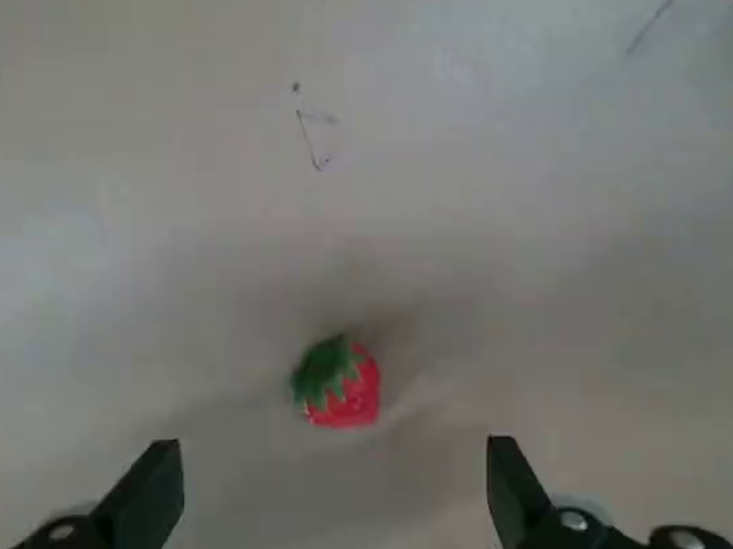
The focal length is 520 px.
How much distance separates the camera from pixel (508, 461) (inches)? 4.8 inches
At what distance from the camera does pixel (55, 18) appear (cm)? 17.8 centimeters
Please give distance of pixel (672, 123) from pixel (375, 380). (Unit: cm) 14.0 centimeters
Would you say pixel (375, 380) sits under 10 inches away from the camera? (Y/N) Y
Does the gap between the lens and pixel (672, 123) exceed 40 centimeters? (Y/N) N
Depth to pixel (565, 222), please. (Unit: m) 0.187 meters
